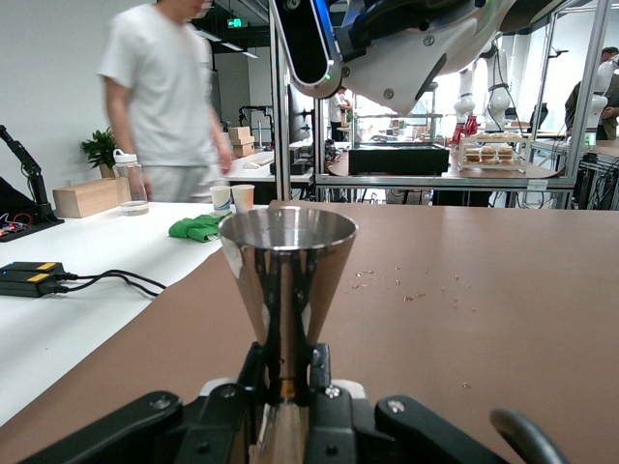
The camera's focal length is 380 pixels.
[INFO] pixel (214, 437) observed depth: 3.8 inches
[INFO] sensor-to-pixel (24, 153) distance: 38.7 inches
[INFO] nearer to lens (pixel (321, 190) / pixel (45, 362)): pixel (45, 362)
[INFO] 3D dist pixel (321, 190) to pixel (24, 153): 49.5 inches
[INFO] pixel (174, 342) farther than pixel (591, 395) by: 4.3 inches
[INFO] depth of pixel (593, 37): 60.5 inches
